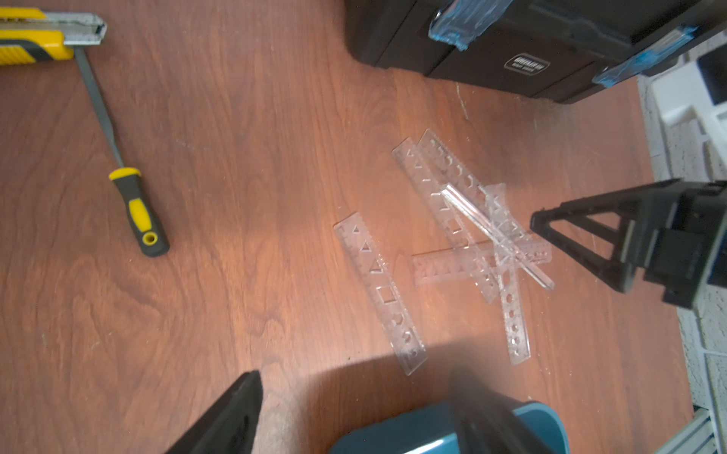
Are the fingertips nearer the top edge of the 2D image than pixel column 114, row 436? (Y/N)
Y
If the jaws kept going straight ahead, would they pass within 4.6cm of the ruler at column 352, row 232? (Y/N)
Y
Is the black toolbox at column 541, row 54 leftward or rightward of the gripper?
right
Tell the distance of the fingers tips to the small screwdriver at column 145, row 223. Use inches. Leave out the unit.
7.1
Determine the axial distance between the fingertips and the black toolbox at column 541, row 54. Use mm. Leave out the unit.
268
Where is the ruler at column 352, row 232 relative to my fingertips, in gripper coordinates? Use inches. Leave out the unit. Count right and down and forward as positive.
-0.3, 1.1, 6.4
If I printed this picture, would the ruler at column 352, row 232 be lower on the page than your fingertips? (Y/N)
N
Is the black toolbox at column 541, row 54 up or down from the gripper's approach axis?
up
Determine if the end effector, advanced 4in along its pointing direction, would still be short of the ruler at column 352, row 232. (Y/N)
Y
